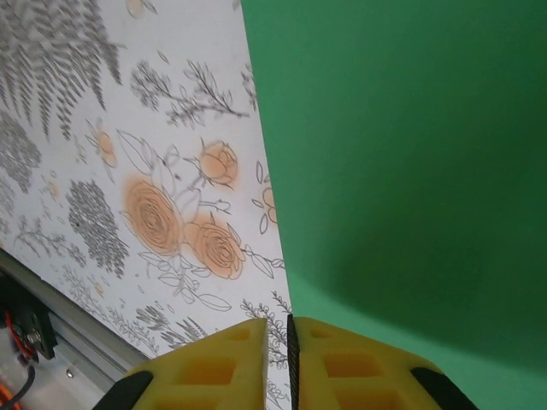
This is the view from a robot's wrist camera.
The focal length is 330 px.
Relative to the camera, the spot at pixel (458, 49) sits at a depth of 0.073 m.
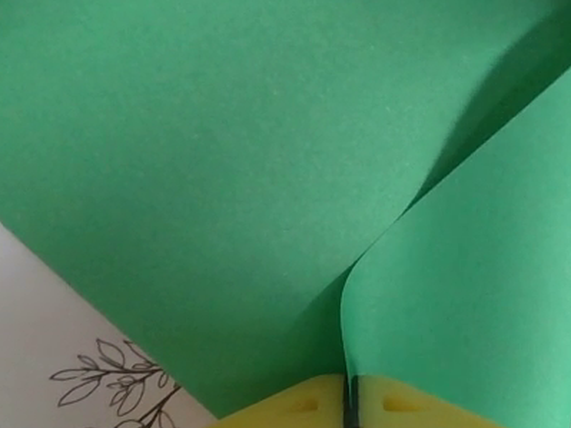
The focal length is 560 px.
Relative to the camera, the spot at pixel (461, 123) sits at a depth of 0.087 m.
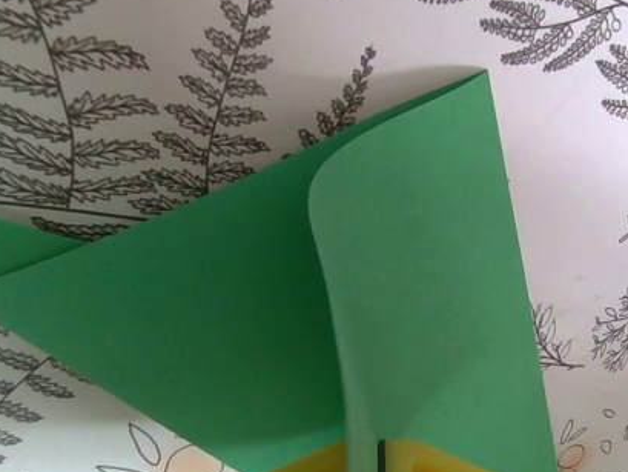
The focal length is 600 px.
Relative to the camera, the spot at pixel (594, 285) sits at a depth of 0.127 m.
